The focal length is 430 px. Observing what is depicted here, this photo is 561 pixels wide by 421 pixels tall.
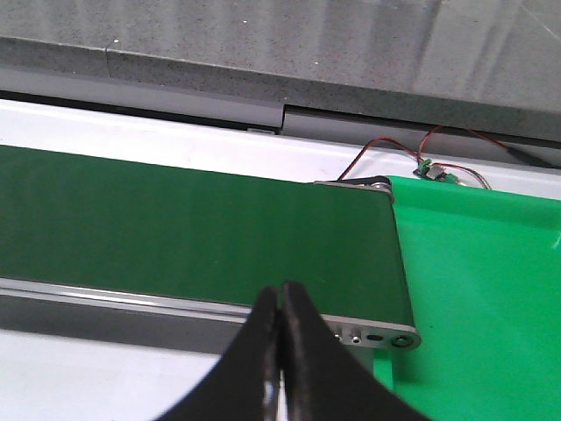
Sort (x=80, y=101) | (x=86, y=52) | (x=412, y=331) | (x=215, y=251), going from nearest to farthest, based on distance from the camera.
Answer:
(x=412, y=331)
(x=215, y=251)
(x=86, y=52)
(x=80, y=101)

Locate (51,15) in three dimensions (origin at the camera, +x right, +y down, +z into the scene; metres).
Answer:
(-0.308, -0.246, 0.574)

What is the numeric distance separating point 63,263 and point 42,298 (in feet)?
0.089

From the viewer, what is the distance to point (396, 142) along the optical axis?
1.868 feet

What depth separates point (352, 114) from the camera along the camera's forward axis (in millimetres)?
562

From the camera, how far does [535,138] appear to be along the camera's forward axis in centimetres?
54.4

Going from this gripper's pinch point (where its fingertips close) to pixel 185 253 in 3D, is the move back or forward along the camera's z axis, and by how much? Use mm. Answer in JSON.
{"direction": "forward", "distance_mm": 219}

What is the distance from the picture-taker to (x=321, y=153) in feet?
1.834

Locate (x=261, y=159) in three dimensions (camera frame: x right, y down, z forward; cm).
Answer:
(-2.8, -5.3, 53.9)

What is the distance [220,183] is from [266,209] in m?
0.052

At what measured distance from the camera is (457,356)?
359 mm

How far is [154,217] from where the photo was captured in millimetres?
359

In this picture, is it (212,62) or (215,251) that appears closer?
(215,251)

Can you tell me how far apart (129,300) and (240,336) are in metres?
0.247

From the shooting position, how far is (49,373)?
1.064 ft

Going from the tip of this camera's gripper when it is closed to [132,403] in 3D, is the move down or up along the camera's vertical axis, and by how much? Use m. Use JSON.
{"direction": "down", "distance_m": 0.115}

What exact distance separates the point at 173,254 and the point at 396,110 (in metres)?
0.336

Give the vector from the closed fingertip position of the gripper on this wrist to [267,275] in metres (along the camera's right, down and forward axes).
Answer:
(-0.013, 0.025, 0.211)

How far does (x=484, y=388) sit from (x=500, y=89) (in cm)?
37.1

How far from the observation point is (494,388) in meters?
0.341

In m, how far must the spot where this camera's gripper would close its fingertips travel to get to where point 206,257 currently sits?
0.227

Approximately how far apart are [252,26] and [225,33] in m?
0.048

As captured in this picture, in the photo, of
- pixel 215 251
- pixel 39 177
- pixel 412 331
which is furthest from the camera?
pixel 39 177

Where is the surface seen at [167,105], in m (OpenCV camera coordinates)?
(-0.153, -0.126, 0.568)

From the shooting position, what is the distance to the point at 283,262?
0.339 m

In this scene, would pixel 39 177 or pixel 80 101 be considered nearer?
pixel 39 177
